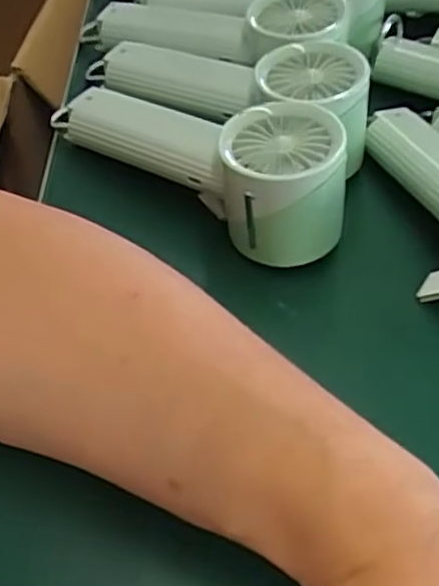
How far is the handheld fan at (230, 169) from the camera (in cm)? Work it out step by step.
Edges: (51, 125), (346, 144)
Actual size ≈ 16.2 cm
Size in pixels = sqrt((346 - 51)^2 + (144 - 125)^2) = 296 px
Focal length ≈ 660 px
Depth = focal length * actual size / size in pixels = 660 * 16.2 / 296 = 36.1 cm
